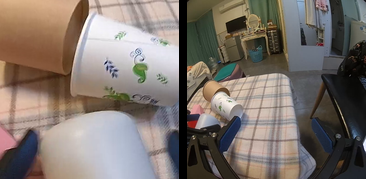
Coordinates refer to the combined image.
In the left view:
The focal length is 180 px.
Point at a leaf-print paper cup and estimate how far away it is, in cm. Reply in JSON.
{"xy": [130, 67], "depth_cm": 12.0}
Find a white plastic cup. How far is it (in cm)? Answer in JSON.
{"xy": [106, 178], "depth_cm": 8.2}
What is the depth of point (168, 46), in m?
0.13
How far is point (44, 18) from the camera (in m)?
0.12
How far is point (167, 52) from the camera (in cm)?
12.5
